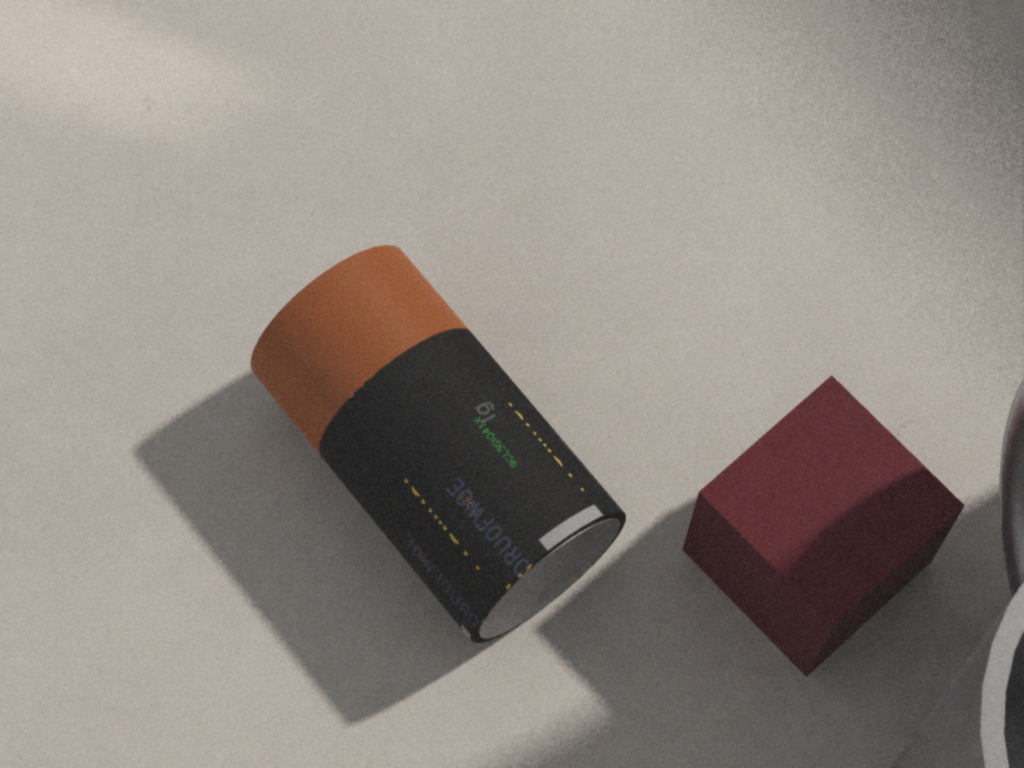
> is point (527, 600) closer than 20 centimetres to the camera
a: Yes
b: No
b
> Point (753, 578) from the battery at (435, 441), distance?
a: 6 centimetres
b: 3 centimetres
a
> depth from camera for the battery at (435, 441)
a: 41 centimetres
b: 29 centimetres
a
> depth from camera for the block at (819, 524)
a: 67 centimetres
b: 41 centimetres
b
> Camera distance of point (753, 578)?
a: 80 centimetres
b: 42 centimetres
b
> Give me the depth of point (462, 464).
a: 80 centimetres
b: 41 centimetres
b
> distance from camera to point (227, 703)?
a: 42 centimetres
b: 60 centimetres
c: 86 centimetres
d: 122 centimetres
a
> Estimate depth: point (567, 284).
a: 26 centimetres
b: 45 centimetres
b
